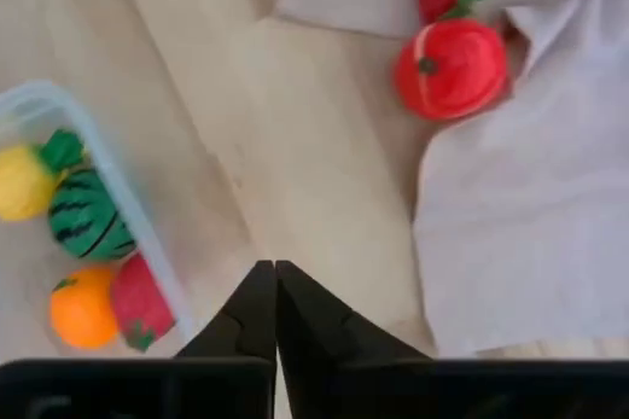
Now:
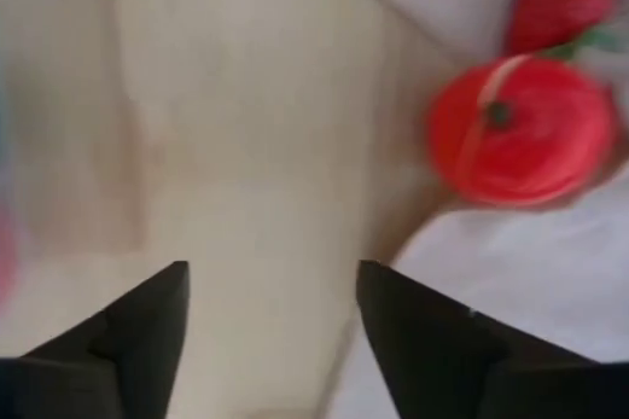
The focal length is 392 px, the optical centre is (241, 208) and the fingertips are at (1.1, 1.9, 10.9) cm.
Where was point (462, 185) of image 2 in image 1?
[433, 112]
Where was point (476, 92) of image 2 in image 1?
[411, 57]
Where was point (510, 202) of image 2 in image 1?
[465, 110]
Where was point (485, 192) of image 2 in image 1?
[448, 111]
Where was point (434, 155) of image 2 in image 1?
[406, 102]
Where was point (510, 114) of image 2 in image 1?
[435, 61]
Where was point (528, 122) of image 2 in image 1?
[447, 61]
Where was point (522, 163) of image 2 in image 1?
[456, 85]
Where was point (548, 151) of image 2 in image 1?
[466, 72]
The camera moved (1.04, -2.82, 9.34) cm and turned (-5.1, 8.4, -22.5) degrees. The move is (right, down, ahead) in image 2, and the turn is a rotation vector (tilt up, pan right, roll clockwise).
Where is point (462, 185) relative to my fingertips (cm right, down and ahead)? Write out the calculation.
Match in image 1: (433, 112)
Lens distortion: small
Without the rotation = (433, 112) rotated by (5.1, -8.4, 22.5) degrees = (397, 149)
Disparity in x = 397 - 462 = -65 px
Pixels from centre = 397 - 241 = 156 px
Depth = (focal length * move right - pixels from centre * move ahead) / disparity = (392 * 1.04 - 156 * 9.34) / (-65) = (407.68 - 1457.04) / (-65) = -1049.36 / (-65) = 16.1 cm
Right of the camera = (x - centre x) * depth / focal length = (462 - 241) * 16.1 / 392 = 9.1 cm
Down from the camera = (y - centre y) * depth / focal length = (185 - 208) * 16.1 / 392 = -0.9 cm
From the fingertips = (right, down, depth) - fingertips = (9.1, -0.9, 16.1) - (1.1, 1.9, 10.9) = (8.0, -2.8, 5.2) cm
Between the fingers? no
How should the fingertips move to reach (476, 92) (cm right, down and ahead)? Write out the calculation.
Match in image 1: (411, 57)
Lens distortion: small
Without the rotation = (411, 57) rotated by (5.1, -8.4, 22.5) degrees = (401, 92)
Disparity in x = 401 - 476 = -75 px
Pixels from centre = 401 - 241 = 160 px
Depth = (focal length * move right - pixels from centre * move ahead) / disparity = (392 * 1.04 - 160 * 9.34) / (-75) = (407.68 - 1494.4) / (-75) = -1086.72 / (-75) = 14.5 cm
Right of the camera = (x - centre x) * depth / focal length = (476 - 241) * 14.5 / 392 = 8.7 cm
Down from the camera = (y - centre y) * depth / focal length = (92 - 208) * 14.5 / 392 = -4.3 cm
From the fingertips = (right, down, depth) - fingertips = (8.7, -4.3, 14.5) - (1.1, 1.9, 10.9) = (7.6, -6.2, 3.6) cm
Between the fingers? no
